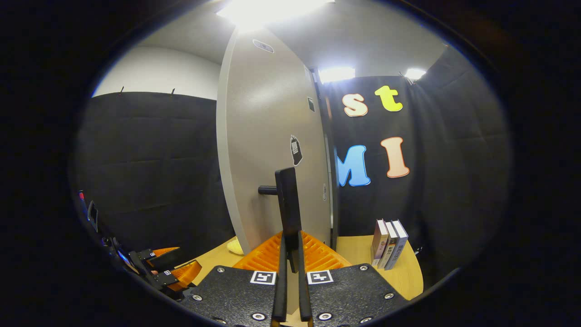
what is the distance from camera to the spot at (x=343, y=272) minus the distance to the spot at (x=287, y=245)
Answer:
-6.5 centimetres
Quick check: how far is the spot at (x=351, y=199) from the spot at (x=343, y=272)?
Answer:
95.7 centimetres
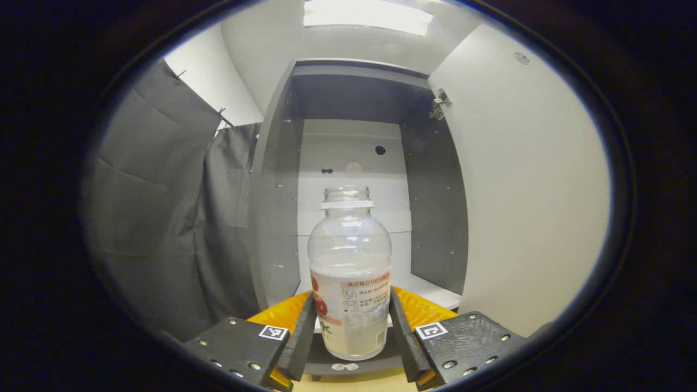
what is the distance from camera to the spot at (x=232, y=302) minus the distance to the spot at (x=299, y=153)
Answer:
13.2 centimetres
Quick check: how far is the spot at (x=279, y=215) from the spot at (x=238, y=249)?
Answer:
70.8 centimetres
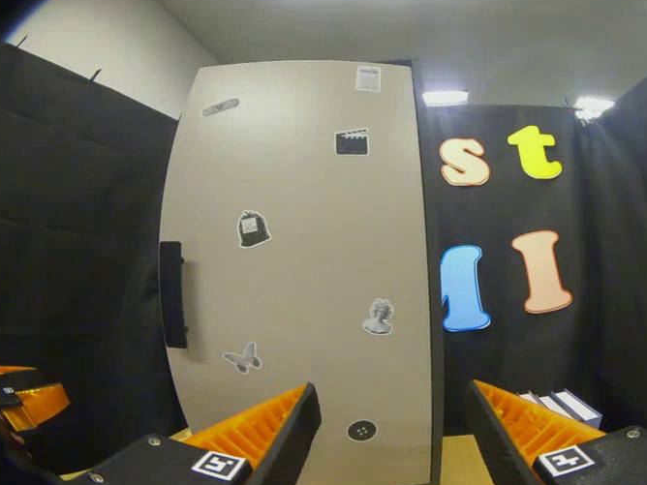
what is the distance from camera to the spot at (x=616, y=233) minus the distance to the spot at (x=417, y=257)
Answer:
27.8 centimetres
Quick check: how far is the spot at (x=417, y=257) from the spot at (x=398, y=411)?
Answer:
23.8 centimetres
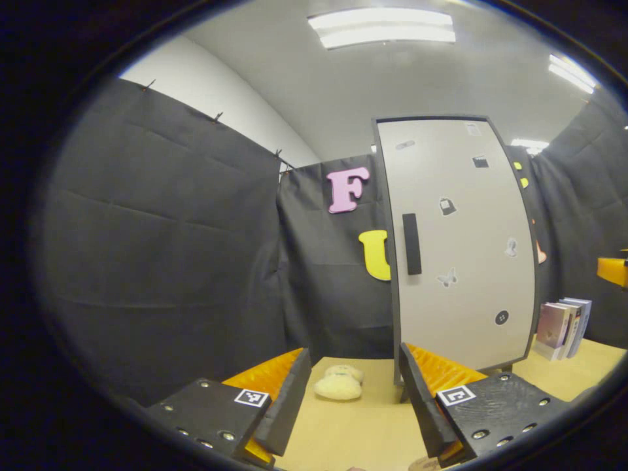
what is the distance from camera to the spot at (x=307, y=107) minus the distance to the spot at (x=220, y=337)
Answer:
151.3 centimetres
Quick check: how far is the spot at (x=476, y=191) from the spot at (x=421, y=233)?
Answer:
22.6 centimetres
